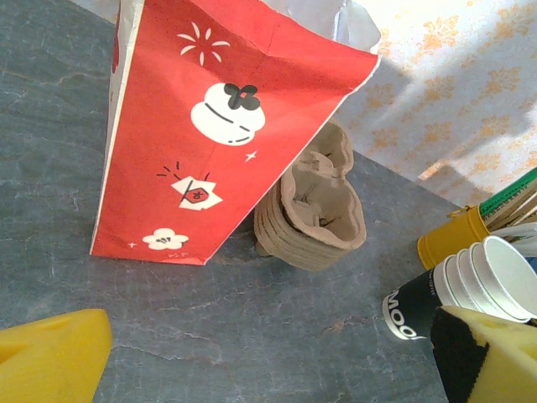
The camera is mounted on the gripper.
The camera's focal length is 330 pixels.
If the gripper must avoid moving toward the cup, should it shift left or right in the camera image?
left
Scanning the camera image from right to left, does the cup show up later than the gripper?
no
